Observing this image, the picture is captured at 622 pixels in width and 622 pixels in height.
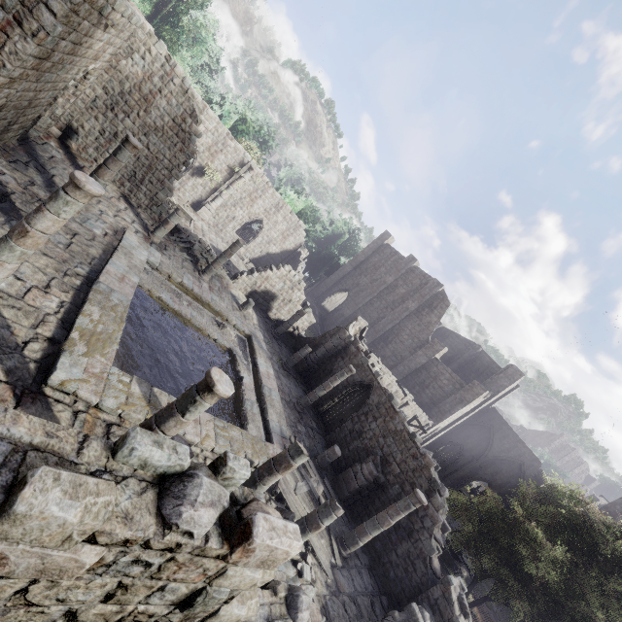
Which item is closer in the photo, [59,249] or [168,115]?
[59,249]

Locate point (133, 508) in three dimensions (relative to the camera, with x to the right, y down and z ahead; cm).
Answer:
(-123, 137, 216)

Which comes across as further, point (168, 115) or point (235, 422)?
point (168, 115)

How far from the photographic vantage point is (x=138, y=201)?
1836cm

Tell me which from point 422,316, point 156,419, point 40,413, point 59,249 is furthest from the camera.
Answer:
point 422,316

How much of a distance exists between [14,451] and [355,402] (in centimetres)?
1844

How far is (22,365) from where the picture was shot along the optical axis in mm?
6934

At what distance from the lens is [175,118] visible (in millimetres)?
16688

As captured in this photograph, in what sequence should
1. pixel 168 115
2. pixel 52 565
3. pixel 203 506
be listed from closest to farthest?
pixel 52 565 < pixel 203 506 < pixel 168 115

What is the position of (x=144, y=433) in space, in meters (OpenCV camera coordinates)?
(-1.27, 0.93, 2.36)

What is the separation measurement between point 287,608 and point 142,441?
550 centimetres

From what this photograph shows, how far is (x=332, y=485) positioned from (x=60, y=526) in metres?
16.0

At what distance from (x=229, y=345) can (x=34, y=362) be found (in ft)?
32.0

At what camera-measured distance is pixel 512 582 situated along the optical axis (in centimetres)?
1523

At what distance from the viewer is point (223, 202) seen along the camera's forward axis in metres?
28.6

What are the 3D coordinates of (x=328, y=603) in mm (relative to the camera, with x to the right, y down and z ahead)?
(579, 9413, 10023)

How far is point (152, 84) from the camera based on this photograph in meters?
15.7

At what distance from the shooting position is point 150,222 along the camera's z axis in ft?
60.1

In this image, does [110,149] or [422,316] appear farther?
[422,316]

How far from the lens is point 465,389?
88.6 ft

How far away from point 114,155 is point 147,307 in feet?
19.2

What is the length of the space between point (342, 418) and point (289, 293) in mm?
10649

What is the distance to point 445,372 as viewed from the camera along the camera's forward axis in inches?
1127
